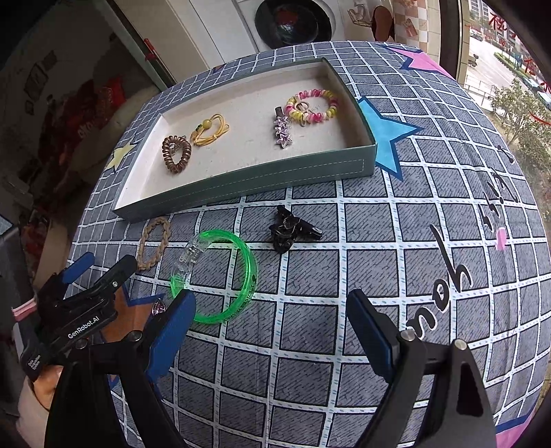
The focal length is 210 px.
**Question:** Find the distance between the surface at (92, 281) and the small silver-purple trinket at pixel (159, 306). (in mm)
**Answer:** 171

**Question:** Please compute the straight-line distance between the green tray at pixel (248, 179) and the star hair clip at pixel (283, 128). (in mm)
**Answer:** 79

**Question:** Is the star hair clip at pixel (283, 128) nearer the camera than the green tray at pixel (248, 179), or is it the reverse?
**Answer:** green tray

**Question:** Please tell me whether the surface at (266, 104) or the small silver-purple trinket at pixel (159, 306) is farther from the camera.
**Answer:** surface at (266, 104)

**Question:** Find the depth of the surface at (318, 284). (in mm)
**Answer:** 142

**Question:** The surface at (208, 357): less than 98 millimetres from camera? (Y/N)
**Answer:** N

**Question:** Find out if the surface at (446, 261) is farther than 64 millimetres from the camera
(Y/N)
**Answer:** Y

